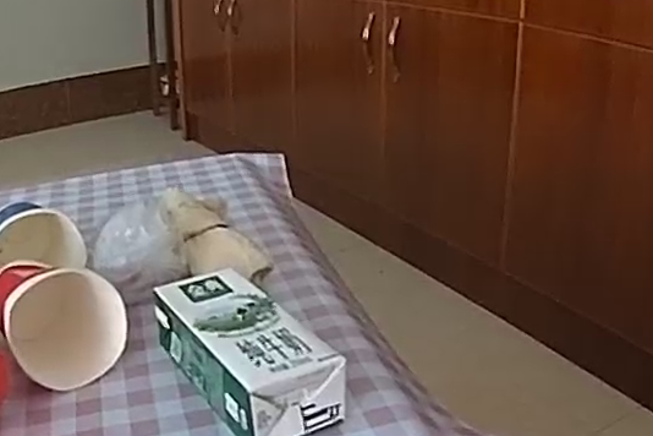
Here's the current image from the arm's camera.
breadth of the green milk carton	6.0 centimeters
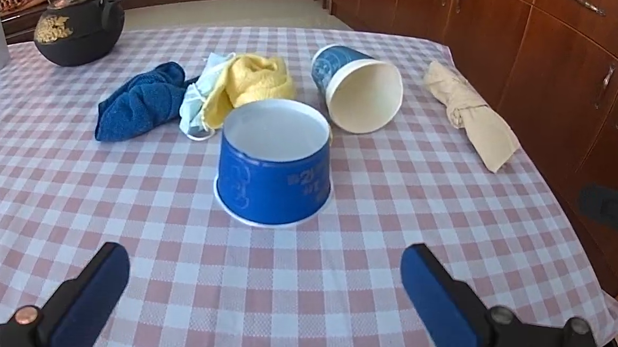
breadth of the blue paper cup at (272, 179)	6.9 centimeters
